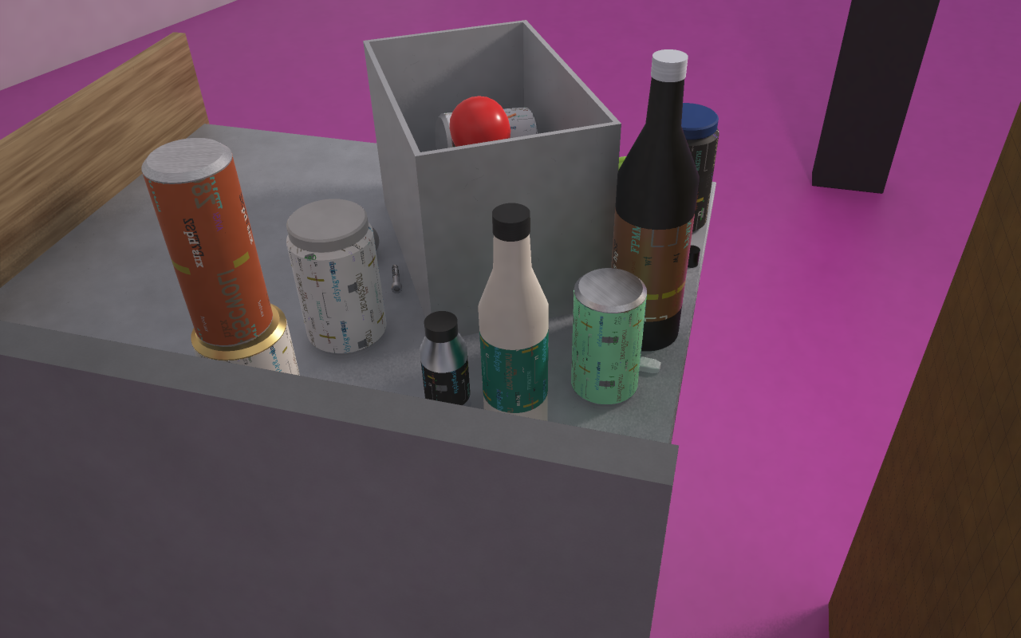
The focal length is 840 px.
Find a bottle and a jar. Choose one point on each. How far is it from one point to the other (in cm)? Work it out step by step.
Bottle: pixel (658, 203), depth ≈ 76.4 cm
Jar: pixel (337, 275), depth ≈ 81.3 cm
Offset across the image ≈ 30.9 cm
Depth offset = 81.3 − 76.4 = 4.9 cm
Distance = √(offset across the image² + depth offset²) = √(30.9² + 4.9²) = 31.3 cm
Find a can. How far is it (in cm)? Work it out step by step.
Location: (607, 335)
Edge pixels: (606, 404), (611, 268)
Size in the image = √((611 − 606)² + (404 − 268)²) = 136 px
Real size ≈ 13.2 cm
Distance from the camera = focal length × real size ÷ size in the image = 840 × 13.2 ÷ 136 = 81.5 cm
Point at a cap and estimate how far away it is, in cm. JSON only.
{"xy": [693, 256], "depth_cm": 97.9}
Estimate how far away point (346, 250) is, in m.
0.806
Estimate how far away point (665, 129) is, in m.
0.741
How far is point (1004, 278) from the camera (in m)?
0.948
